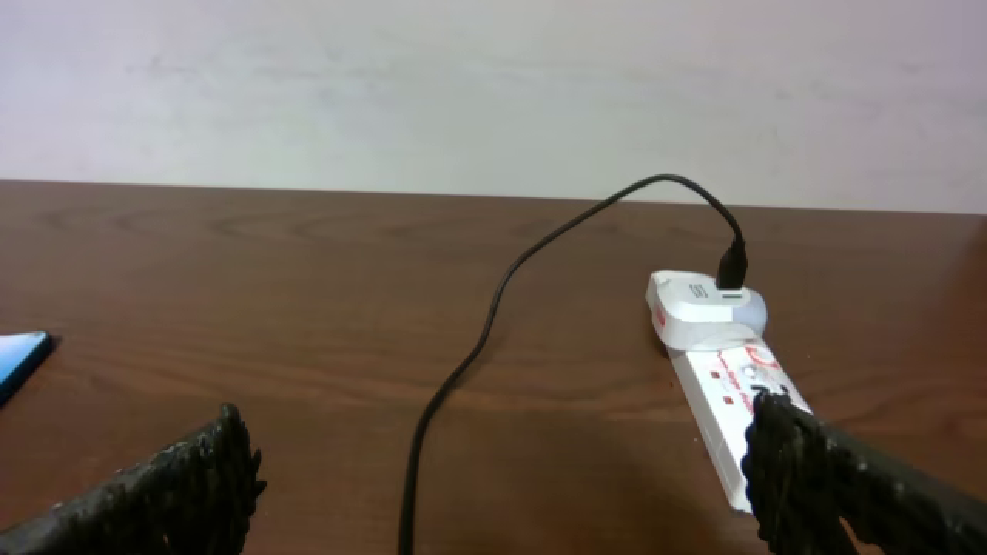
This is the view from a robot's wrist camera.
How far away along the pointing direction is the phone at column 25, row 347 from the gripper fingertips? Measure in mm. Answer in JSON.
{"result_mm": 227}
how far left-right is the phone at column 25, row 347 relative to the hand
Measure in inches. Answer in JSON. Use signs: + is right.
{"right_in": -13.1}
